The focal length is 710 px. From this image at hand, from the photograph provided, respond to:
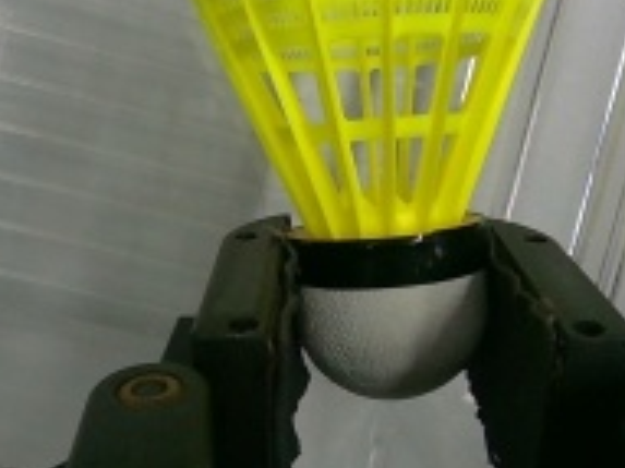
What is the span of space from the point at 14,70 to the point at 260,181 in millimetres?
58

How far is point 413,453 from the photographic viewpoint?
0.17m

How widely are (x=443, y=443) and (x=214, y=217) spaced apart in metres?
0.08

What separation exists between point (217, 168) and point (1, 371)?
0.07 metres

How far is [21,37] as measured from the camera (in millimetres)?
155

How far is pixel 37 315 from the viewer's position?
0.528ft

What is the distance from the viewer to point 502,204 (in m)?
0.17

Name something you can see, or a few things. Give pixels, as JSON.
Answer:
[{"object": "yellow shuttlecock", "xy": [377, 60]}]

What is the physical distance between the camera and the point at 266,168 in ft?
0.54

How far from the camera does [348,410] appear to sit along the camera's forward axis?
0.17 meters

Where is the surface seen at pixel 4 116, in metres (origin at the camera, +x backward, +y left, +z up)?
(-0.156, 0.067, 0.026)

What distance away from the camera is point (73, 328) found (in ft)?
0.53

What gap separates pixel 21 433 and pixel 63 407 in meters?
0.01

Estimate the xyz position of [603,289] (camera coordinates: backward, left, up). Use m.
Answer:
(-0.176, -0.073, -0.014)

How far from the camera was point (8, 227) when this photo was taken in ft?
0.52
